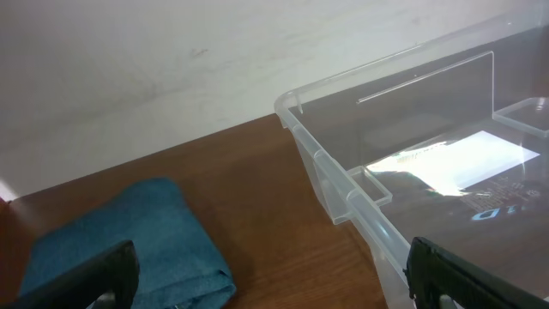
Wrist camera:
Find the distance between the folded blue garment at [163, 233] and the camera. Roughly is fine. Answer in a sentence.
The scene depth at the folded blue garment at [163, 233] is 30 cm.
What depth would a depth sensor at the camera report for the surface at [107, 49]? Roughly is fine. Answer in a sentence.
From where the picture was taken, the surface at [107, 49] is about 52 cm away.
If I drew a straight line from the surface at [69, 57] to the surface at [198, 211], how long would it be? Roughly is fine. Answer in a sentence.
The direct distance between the surface at [69, 57] and the surface at [198, 211] works out to 40 cm.
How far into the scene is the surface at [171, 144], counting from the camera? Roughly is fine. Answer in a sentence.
The camera is separated from the surface at [171, 144] by 63 cm.
